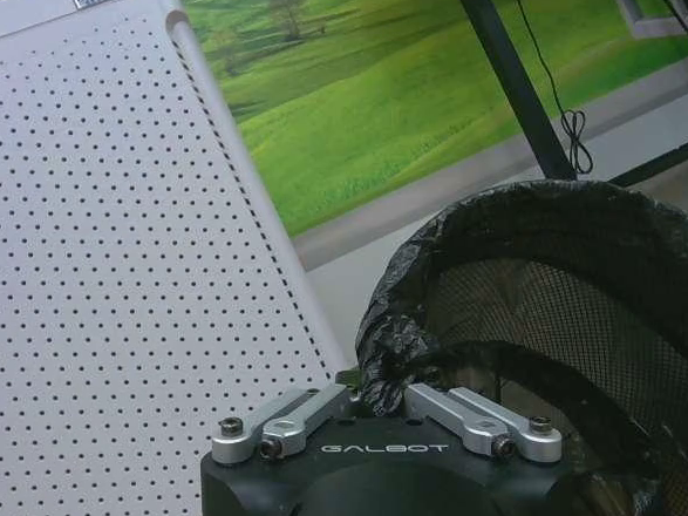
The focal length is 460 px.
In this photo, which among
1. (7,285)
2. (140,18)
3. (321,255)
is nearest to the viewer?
(7,285)

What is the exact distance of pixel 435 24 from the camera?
1108 mm

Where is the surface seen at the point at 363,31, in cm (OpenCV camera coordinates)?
(4.6, -52.8, 108.9)

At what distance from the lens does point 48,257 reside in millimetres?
468

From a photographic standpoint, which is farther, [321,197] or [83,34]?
[321,197]

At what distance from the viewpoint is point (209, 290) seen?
0.48 metres

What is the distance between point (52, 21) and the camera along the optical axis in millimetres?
494

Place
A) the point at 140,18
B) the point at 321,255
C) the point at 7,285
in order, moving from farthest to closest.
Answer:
the point at 321,255 → the point at 140,18 → the point at 7,285

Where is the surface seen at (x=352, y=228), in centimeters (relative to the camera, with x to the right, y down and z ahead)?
(1.8, -6.6, 104.1)

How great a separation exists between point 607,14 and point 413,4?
0.49 meters

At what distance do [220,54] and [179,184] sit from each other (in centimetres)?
68.6

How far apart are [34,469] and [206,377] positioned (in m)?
0.18

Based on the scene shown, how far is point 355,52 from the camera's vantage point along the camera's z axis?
1082 mm

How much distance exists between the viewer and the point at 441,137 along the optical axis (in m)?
1.08

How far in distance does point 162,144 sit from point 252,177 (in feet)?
0.33

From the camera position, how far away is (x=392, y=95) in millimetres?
1080

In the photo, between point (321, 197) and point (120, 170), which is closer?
point (120, 170)

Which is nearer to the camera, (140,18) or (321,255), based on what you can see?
(140,18)

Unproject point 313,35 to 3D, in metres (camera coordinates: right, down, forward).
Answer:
(-0.070, -0.511, 1.076)

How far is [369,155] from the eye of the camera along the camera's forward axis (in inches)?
41.78

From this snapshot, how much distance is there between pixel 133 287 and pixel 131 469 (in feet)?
0.60

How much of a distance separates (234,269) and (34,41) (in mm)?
318

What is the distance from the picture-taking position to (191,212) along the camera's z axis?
0.49m
